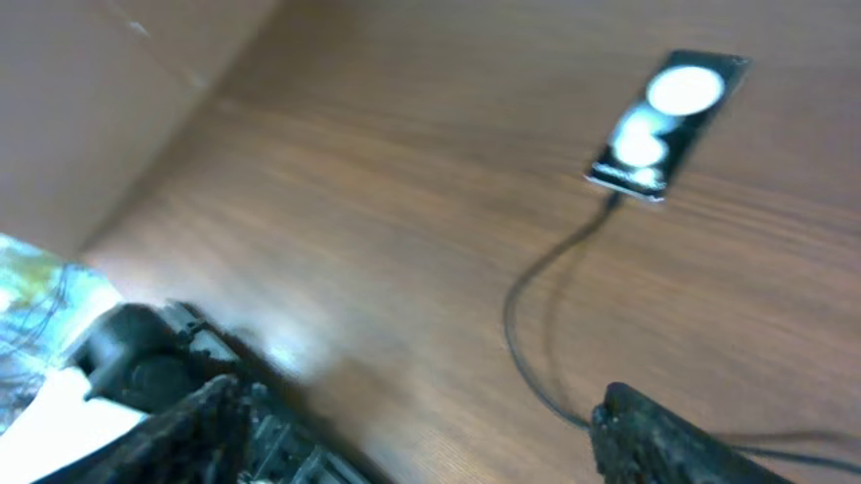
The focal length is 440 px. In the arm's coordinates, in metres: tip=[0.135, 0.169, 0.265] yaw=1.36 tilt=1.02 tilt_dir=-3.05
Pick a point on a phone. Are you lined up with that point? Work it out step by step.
Phone: pixel (694, 81)
Where the gripper would land if it went straight down: (593, 466)
Offset right in the picture ≈ 0.149 m
Offset up in the picture ≈ 0.324 m
Picture right, in the arm's axes = (cos(yaw), sin(yaw)) = (cos(1.36), sin(1.36)) = (0.209, 0.978)
Picture up, in the arm's axes = (-sin(yaw), cos(yaw)) = (-0.978, 0.209)
Move = offset right × picture right + offset up × picture up = 0.149 × (0.209, 0.978) + 0.324 × (-0.978, 0.209) = (-0.286, 0.213) m
Target = tip + move = (0.135, 0.169) + (-0.286, 0.213) = (-0.151, 0.382) m
Distance to move = √((-0.286)² + 0.213²) = 0.357 m
Lined up (within 0.02 m)? 0.357 ≥ 0.02, so no
